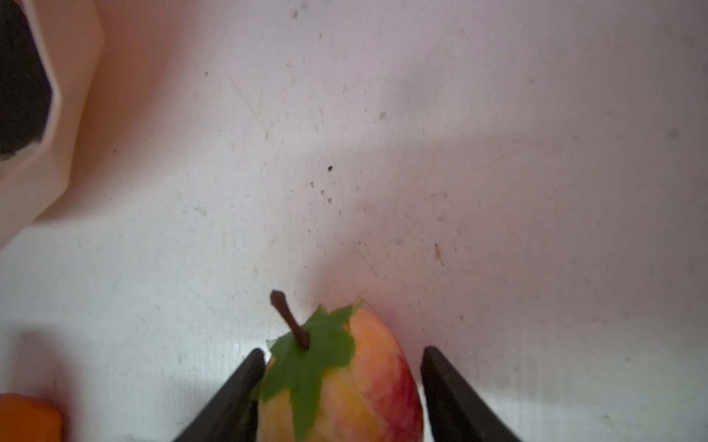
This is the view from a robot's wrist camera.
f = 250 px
[request] Could you estimate how far the spot at pixel (277, 81) is from the camera? No need to be exact.
[reply] about 12 centimeters
[request] If I drew a straight line from the spot at pixel (297, 54) to the spot at pixel (623, 72), how long would it be? No need to be exact.
[reply] about 13 centimeters
[request] Estimate how far the spot at pixel (592, 380) lies from the spot at pixel (437, 245) in the physical scene. No need to be exact.
[reply] about 8 centimeters
[request] How far back from the lens is the spot at pixel (254, 260)? No need to be exact.
[reply] about 12 centimeters
[request] What's the range from the camera to the spot at pixel (623, 72)? No need to be exact.
[reply] about 9 centimeters
